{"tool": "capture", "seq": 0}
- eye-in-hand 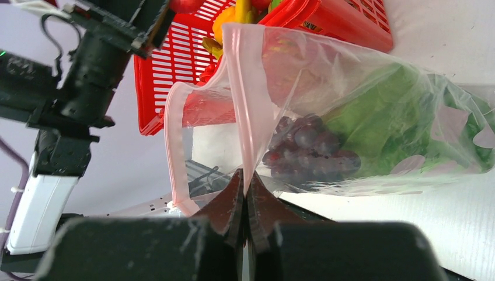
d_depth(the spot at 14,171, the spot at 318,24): 42.4 cm.
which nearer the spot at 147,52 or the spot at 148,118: The spot at 147,52.
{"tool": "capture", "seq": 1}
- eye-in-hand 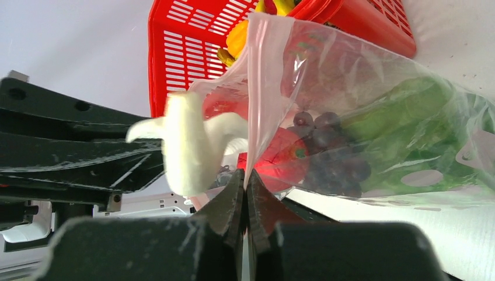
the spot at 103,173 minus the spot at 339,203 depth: -24.4 cm.
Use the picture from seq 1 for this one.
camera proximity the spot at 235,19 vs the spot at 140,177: The spot at 140,177.
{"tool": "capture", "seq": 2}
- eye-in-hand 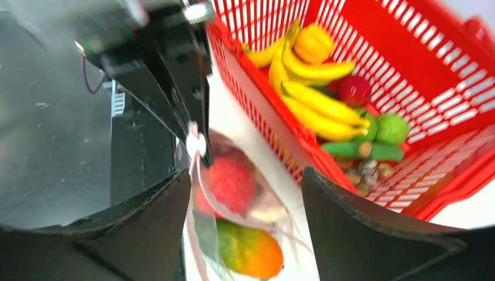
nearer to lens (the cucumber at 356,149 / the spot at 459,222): The cucumber at 356,149.
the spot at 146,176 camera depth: 51.1 cm.
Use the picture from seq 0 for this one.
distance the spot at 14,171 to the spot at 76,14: 64.3 cm.
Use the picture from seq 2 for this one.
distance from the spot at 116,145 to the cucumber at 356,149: 47.7 cm.
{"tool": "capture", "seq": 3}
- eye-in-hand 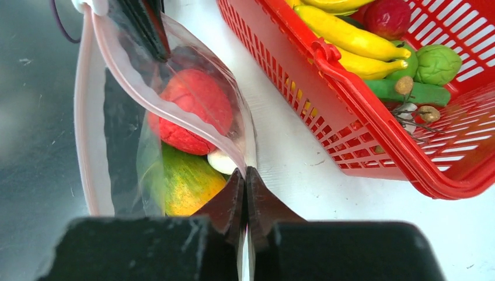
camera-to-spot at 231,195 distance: 10.1 cm.
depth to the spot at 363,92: 19.2 cm.
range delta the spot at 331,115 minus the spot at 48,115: -17.8 cm.
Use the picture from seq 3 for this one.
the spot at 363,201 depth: 40.8 cm.
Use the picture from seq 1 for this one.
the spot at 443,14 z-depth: 31.8 cm.
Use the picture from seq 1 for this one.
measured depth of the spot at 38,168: 14.7 cm.
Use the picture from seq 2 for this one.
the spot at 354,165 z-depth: 45.3 cm.
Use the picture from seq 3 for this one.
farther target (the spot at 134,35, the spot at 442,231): The spot at 442,231.
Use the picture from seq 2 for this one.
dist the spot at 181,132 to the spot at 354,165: 35.7 cm.
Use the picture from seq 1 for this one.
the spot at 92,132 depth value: 16.6 cm.
